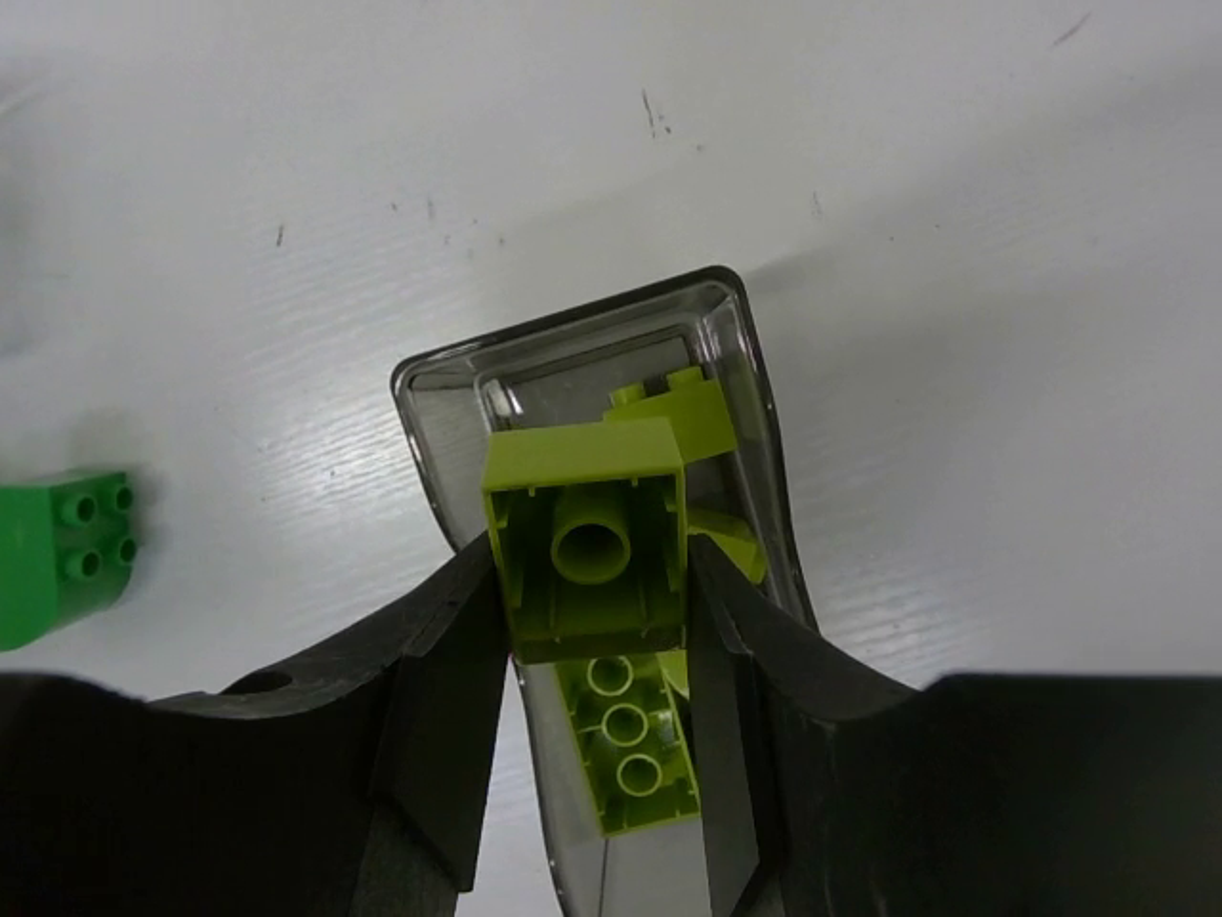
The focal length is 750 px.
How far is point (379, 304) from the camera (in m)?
0.226
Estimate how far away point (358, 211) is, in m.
0.223
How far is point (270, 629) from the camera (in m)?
0.239
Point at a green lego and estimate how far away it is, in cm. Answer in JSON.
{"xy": [65, 526], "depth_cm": 20.9}
